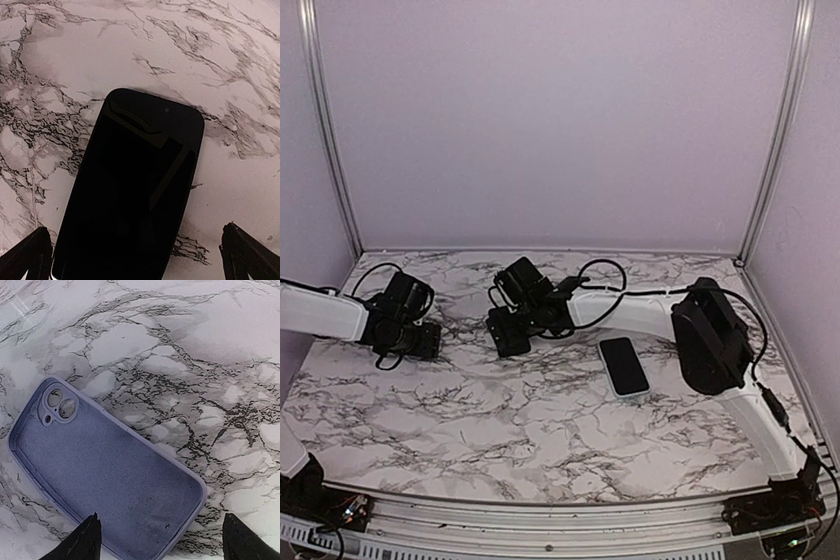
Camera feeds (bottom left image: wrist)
[request] How far should I advance the hand so its fingertips are level with the phone case at (106, 472) (cm)?
[reply] 3.9 cm.
[request] Figure out whether the phone case at (106, 472) lies left or right of the hand.
[reply] Left.
[request] How far up or down in the gripper frame must the TCP shift to be aligned with the phone case at (106, 472) (cm)?
[reply] Up by 0.4 cm.
